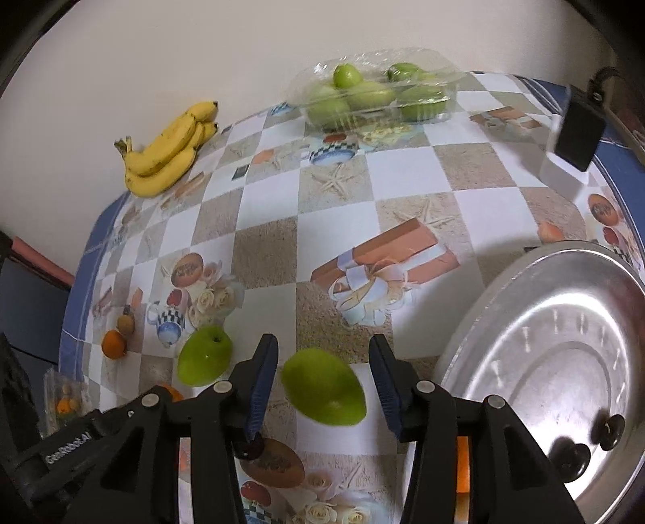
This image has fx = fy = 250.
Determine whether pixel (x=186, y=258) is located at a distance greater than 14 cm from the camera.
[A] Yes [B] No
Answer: [A]
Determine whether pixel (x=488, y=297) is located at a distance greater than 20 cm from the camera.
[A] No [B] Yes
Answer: [A]
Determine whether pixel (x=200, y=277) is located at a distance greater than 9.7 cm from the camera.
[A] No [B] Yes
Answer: [B]
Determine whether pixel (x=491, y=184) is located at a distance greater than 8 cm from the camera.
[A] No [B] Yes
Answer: [B]
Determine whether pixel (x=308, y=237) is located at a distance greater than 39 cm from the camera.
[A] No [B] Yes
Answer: [A]
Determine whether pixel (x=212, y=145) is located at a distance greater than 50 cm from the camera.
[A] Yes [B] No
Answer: [B]
